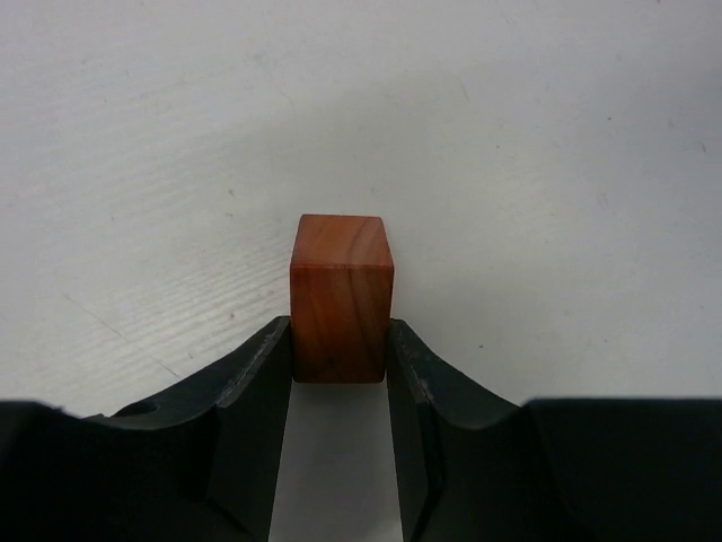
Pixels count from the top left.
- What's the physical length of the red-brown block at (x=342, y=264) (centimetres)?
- ~5.5 cm.
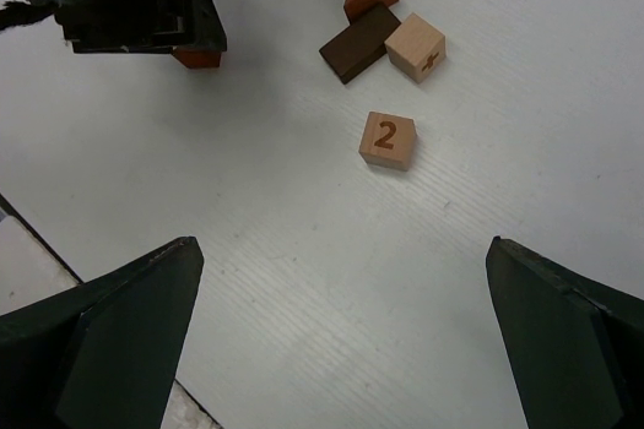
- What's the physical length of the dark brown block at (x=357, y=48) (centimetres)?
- ~5.9 cm.
